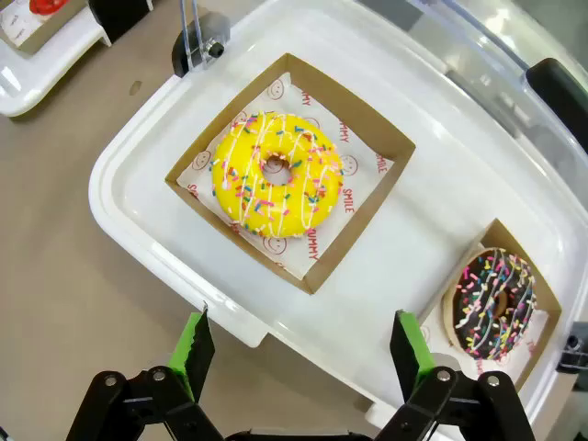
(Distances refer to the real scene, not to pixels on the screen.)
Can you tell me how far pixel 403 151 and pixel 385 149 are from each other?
1.5 centimetres

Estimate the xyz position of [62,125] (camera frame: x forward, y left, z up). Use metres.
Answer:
(0.244, 0.213, 0.094)

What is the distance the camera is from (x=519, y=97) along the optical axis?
27.7 centimetres

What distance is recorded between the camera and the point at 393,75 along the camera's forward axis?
0.280 m

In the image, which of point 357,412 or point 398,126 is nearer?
point 357,412

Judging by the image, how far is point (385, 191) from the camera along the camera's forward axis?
0.236m

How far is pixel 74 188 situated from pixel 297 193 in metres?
0.189

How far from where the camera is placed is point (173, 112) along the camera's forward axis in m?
0.235

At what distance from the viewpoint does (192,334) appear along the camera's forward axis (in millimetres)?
115

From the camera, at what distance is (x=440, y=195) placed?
0.877 feet

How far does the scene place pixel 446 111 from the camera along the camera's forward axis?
28.3cm

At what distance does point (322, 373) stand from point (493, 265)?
158mm

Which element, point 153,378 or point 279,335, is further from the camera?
point 279,335

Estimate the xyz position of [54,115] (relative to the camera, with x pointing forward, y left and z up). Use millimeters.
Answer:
(244, 227, 106)

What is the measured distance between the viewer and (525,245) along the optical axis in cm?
27.3

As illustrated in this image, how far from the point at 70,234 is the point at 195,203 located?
119 mm

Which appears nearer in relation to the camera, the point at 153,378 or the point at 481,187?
the point at 153,378
